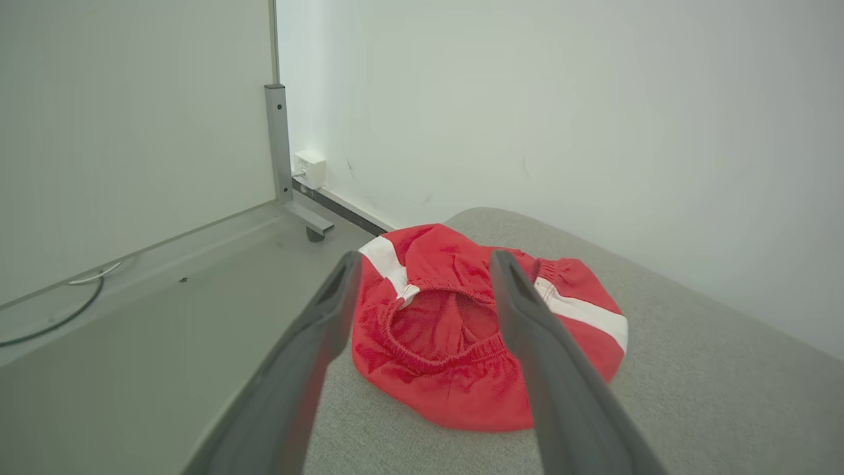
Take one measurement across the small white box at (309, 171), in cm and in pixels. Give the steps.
Actual size ≈ 11.2 cm
Edge pixels: (309, 150), (309, 187)
Apparent size = 187 − 150 = 37 px
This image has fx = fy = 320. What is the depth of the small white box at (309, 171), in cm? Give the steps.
Depth = focal length × actual size ÷ apparent size = 320 × 11.2 ÷ 37 = 96.9 cm
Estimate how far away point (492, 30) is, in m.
0.583
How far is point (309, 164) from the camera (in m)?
0.962
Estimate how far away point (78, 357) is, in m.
0.510
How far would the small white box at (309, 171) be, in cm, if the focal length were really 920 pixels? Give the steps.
Depth = focal length × actual size ÷ apparent size = 920 × 11.2 ÷ 37 = 278.5 cm
